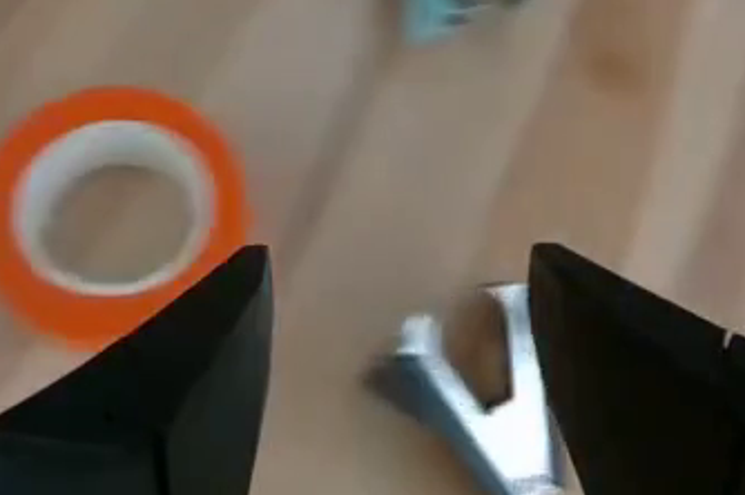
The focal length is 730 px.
If someone meant to list the silver staple remover at pixel column 469, row 406 and the orange-red tape roll at pixel column 108, row 210 from left to right but mistakenly went right to left, which would they name first, the silver staple remover at pixel column 469, row 406 or the orange-red tape roll at pixel column 108, row 210?
=> The silver staple remover.
To tow the orange-red tape roll at pixel column 108, row 210 toward the nearer side edge of the picture, do you pull it left?
=> Yes.
If you read the image row by row starting at the bottom edge, which of the silver staple remover at pixel column 469, row 406 or the orange-red tape roll at pixel column 108, row 210 comes up first?
=> The silver staple remover.
Moving your eyes downward from the top of the picture, which do you hit first: the silver staple remover at pixel column 469, row 406 or the orange-red tape roll at pixel column 108, row 210?
=> The orange-red tape roll.
